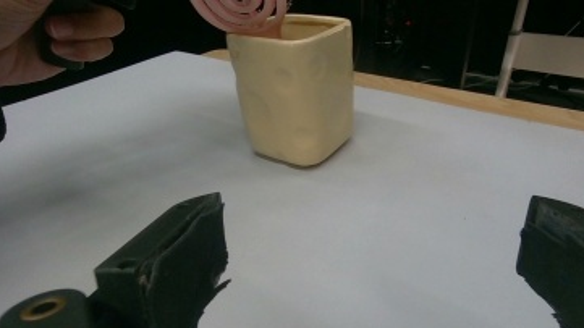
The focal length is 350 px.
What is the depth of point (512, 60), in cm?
149.6
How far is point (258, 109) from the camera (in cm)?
29.4
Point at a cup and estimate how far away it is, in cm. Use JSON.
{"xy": [296, 89], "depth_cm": 26.4}
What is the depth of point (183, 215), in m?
0.079
